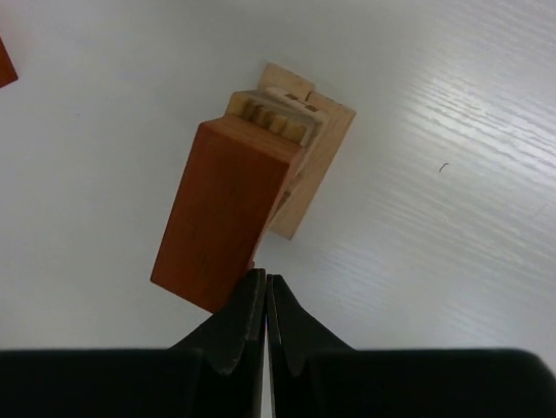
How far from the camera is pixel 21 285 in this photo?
0.293m

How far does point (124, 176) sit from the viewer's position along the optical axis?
246mm

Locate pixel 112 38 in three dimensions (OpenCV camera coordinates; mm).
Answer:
(-92, -95, 223)

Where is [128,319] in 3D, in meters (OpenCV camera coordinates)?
(-0.106, 0.078, 0.278)

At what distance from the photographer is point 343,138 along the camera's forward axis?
202 mm

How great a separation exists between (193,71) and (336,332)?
0.564 ft

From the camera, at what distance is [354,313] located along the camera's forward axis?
0.236m

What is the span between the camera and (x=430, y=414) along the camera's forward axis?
0.098ft

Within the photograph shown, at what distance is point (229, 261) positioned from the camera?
0.421ft

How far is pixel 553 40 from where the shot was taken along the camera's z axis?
178 millimetres

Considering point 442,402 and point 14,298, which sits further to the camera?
point 14,298

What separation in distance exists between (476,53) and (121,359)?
20.3cm

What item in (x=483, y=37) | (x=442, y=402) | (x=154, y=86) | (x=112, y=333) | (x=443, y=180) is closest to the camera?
(x=442, y=402)

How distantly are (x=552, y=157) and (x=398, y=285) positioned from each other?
0.098 meters

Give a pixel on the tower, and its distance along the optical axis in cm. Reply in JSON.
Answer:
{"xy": [243, 199], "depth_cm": 12.1}

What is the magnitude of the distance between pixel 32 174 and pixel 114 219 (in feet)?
0.214

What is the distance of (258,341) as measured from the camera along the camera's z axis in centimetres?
8.2

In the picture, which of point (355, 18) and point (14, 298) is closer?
point (355, 18)
